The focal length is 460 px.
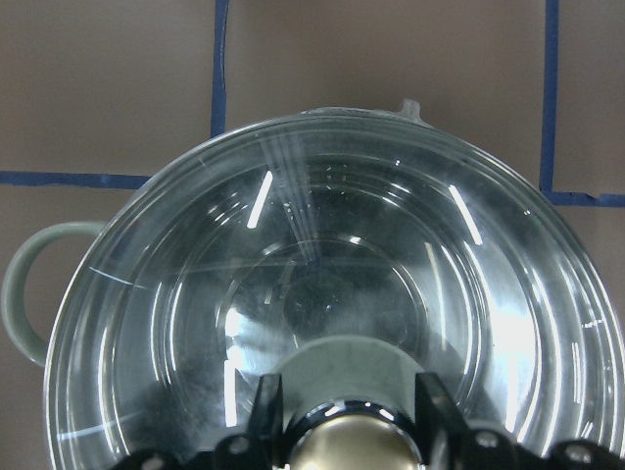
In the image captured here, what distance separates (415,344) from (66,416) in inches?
7.69

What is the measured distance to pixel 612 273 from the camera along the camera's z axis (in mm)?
336

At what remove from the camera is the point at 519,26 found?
32.9 cm

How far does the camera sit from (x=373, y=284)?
28.9cm

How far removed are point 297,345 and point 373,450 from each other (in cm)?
15.7

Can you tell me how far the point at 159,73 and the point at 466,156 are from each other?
0.231 meters

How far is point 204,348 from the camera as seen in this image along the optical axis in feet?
0.885

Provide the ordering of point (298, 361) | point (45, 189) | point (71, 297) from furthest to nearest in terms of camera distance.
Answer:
1. point (45, 189)
2. point (71, 297)
3. point (298, 361)

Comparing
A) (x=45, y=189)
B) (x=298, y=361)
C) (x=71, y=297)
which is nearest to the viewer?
(x=298, y=361)

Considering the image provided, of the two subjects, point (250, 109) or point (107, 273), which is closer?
point (107, 273)

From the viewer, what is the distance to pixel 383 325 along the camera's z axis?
0.957 feet

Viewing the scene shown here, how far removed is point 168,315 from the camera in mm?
246

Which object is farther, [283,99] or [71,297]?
[283,99]

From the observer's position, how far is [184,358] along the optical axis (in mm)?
260

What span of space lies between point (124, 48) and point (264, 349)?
23.1 centimetres

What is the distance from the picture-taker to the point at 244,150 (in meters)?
0.196

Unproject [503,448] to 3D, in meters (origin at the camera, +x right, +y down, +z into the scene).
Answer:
(0.045, 0.050, 0.107)

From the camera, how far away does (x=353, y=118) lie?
195mm

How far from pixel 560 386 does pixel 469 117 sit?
0.644 feet

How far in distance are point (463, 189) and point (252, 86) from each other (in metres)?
0.181

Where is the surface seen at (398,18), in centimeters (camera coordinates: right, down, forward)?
(6.1, -15.5, 32.6)

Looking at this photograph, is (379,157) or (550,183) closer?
(379,157)

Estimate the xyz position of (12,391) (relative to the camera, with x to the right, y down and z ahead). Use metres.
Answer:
(-0.218, 0.113, 0.330)
